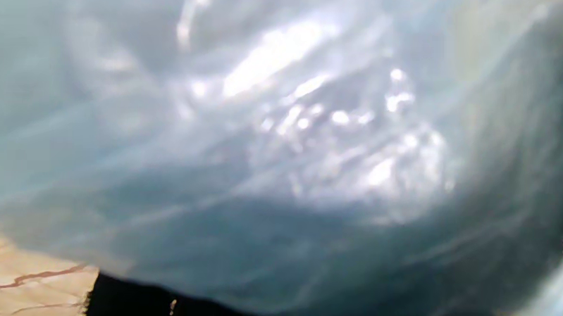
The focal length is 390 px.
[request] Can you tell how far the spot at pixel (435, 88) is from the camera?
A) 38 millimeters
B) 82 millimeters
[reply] B)
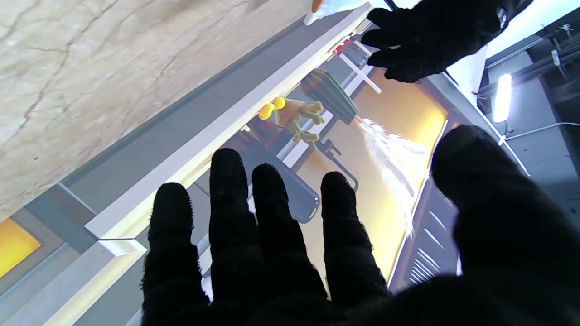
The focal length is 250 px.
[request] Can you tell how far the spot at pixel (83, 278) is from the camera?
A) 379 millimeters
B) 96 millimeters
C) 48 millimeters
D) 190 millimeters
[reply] A)
